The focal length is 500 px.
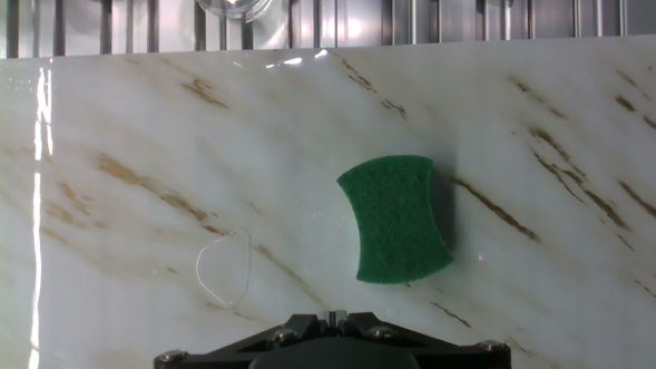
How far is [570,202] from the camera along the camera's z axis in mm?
420

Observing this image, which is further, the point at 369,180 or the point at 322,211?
the point at 322,211

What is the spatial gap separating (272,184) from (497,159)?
192 millimetres

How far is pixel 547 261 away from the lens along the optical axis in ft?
1.38

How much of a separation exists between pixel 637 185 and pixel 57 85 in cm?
49.6

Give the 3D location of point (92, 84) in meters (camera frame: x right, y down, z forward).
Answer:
(-0.198, -0.085, 0.432)

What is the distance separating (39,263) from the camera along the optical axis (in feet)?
1.41

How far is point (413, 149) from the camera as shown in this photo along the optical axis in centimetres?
42.5

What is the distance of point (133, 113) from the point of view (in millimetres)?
431

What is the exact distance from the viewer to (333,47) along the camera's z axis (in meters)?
0.43

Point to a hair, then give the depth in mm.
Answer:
[224, 271], 426 mm

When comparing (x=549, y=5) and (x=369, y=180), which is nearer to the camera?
(x=369, y=180)

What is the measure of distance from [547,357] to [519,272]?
0.07 m

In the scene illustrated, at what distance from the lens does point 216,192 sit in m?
0.43

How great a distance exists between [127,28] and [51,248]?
7.70 inches

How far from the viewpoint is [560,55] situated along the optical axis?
0.42 meters

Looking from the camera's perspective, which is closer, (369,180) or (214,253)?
(369,180)

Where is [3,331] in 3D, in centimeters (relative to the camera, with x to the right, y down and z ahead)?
(-27.1, 12.3, 43.0)
